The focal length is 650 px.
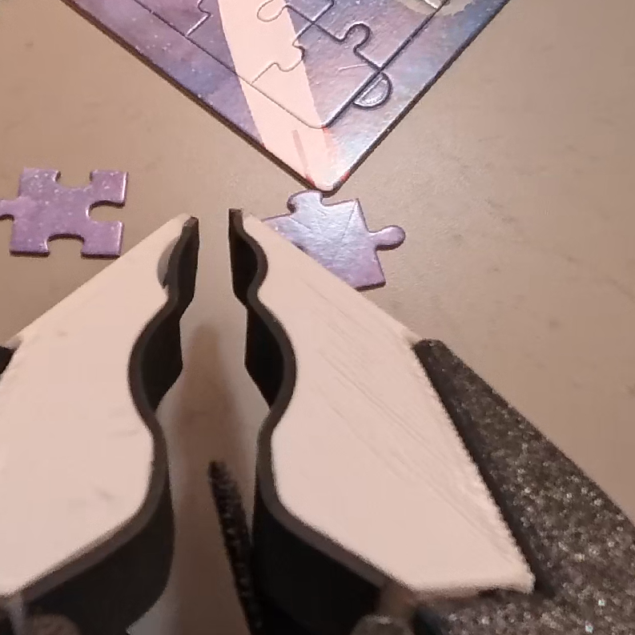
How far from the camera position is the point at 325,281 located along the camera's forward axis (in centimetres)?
11.0

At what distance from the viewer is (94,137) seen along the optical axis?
18.6 cm

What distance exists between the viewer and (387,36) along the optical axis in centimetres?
21.1

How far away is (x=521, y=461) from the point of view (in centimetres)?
8.2

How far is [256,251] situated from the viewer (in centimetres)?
11.7

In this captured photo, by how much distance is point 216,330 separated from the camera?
17.6 cm

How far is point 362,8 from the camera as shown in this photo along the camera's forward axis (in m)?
0.213

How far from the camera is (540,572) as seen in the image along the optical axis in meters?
0.070
